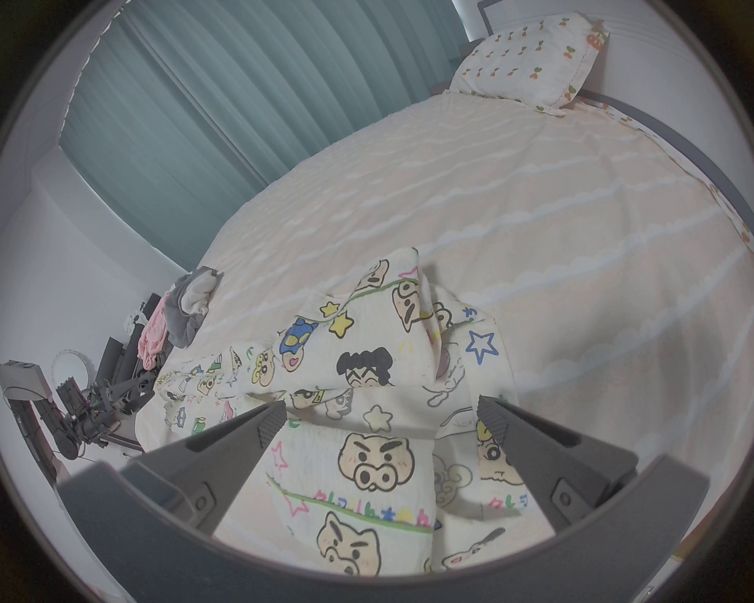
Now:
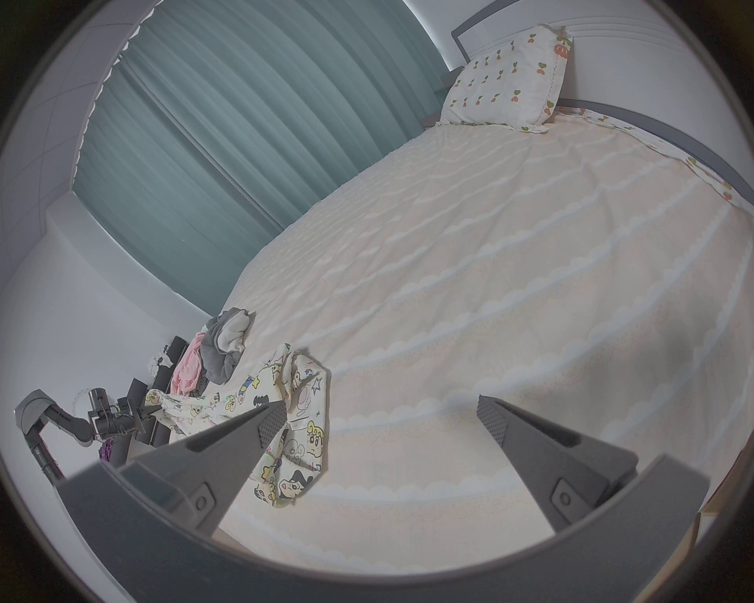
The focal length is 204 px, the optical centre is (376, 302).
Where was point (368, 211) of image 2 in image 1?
[351, 171]
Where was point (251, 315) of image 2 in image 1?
[219, 275]
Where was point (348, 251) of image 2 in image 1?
[321, 212]
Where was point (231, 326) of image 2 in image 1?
[195, 286]
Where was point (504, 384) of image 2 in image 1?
[466, 400]
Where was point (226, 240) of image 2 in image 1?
[208, 194]
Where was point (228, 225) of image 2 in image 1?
[211, 178]
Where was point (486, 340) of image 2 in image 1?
[453, 340]
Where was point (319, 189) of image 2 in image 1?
[311, 146]
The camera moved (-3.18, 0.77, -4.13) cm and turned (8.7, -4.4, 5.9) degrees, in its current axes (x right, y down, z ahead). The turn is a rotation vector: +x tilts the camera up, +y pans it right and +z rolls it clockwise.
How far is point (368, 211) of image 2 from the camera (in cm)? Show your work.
Same point in image 1: (351, 171)
Lens distortion: too large to triangulate
Depth ~ 54.0 cm
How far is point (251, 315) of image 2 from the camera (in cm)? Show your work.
Same point in image 1: (219, 275)
Lens distortion: too large to triangulate
Depth ~ 63.9 cm
